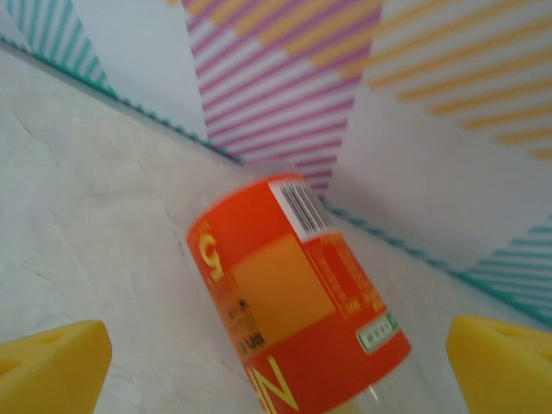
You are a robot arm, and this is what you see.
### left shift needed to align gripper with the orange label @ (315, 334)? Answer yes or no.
no

